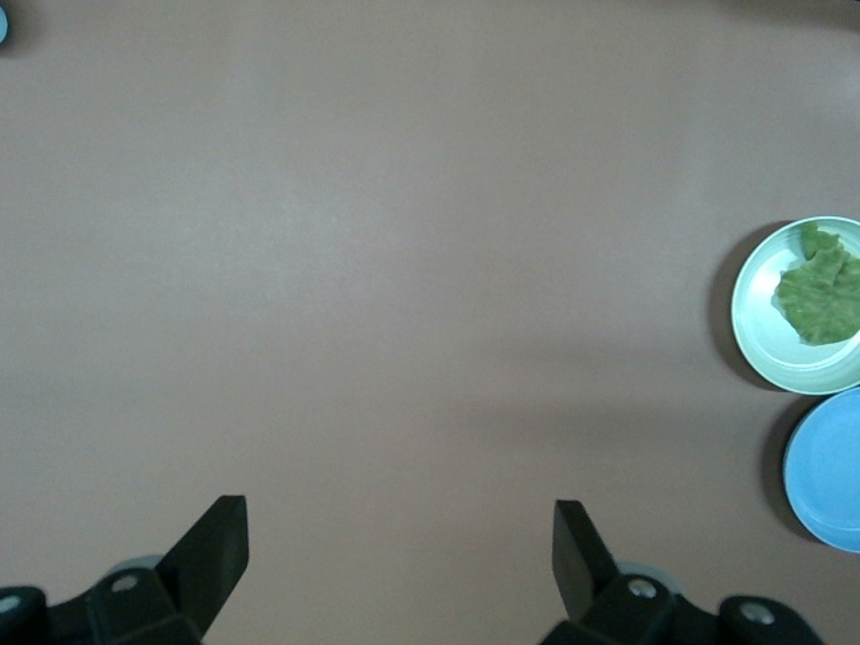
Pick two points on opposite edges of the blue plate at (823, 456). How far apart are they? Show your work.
Physical span ≈ 16.0 cm
Edge pixels: (821, 403), (821, 539)
Span in the image = 539 - 403 = 136 px
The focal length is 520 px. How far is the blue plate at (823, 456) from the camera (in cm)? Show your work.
Depth = focal length · physical span / span in the image = 520 · 16.0 / 136 = 61.2 cm
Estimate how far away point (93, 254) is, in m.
0.594
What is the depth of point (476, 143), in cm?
58.4
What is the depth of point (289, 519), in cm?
61.8
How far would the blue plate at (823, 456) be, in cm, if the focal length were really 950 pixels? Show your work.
Depth = focal length · physical span / span in the image = 950 · 16.0 / 136 = 111.8 cm
